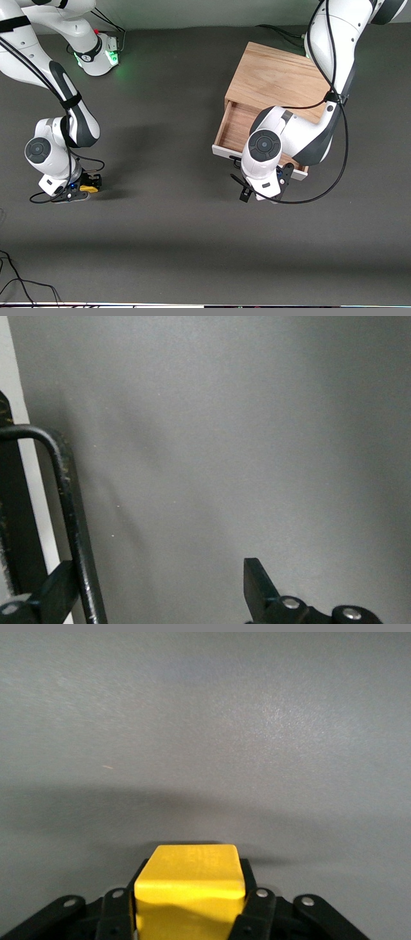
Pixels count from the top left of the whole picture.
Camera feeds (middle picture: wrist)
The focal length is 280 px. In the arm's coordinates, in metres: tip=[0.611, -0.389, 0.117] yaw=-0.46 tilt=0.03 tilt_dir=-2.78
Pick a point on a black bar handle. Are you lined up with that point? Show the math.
Black bar handle: pixel (71, 512)
Where the gripper would land: (173, 516)
Error right in the picture ≈ -0.040 m
Error up in the picture ≈ 0.046 m
Picture right, in the arm's axes = (cos(yaw), sin(yaw)) = (cos(-0.46), sin(-0.46)) = (0.896, -0.444)
Picture up, in the arm's axes = (-sin(yaw), cos(yaw)) = (0.444, 0.896)
Move = error right · picture right + error up · picture up = -0.040 · (0.896, -0.444) + 0.046 · (0.444, 0.896) = (-0.015, 0.059) m
Target = tip + move = (0.611, -0.389) + (-0.015, 0.059) = (0.596, -0.330) m
Distance to move = √((-0.015)² + 0.059²) = 0.061 m
Lined up (within 0.02 m)? 0.061 ≥ 0.02, so no
